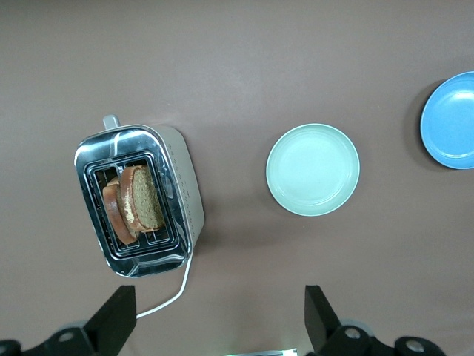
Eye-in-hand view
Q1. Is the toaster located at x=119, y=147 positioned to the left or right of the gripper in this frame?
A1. Pretty sure it's left.

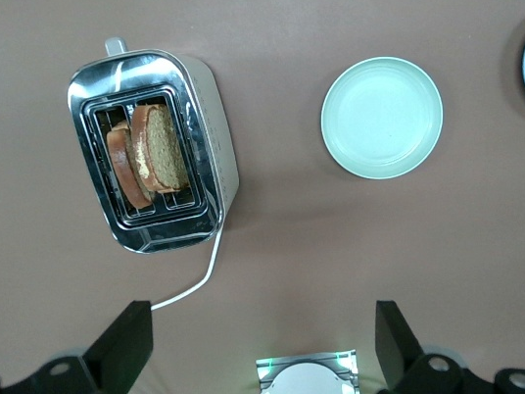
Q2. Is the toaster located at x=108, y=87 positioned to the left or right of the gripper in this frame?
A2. Pretty sure it's left.

